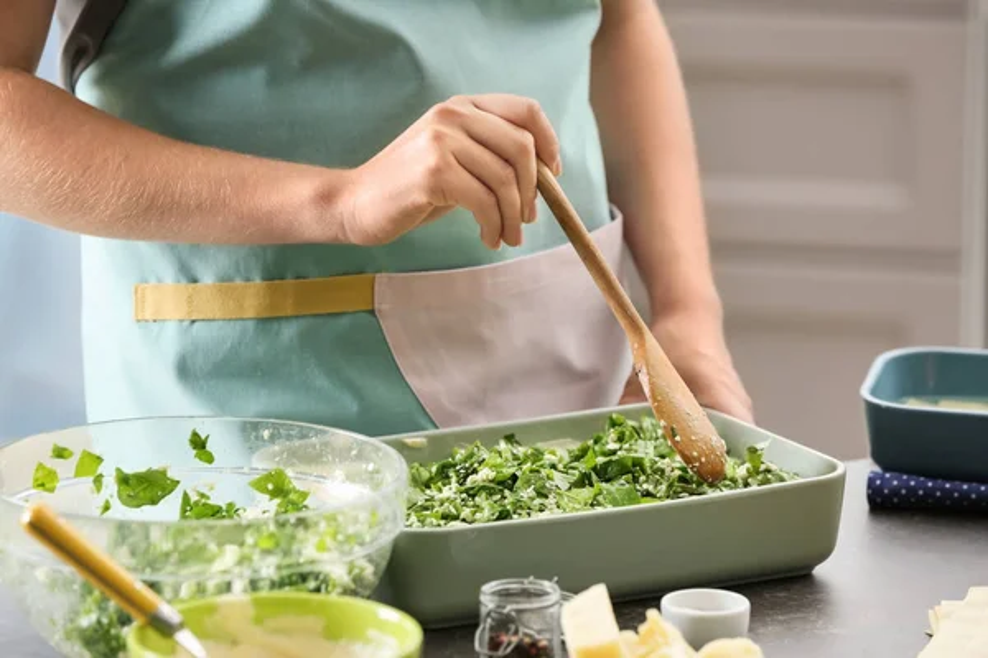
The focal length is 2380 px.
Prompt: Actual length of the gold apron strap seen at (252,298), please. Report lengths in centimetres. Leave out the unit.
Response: 19.1

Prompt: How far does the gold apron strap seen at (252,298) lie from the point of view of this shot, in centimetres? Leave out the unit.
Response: 190.8

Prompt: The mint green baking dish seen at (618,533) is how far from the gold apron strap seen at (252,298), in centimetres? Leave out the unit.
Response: 44.5

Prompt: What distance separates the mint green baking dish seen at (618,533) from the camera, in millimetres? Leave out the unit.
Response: 1599

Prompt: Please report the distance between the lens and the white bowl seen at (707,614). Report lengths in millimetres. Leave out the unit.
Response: 1539

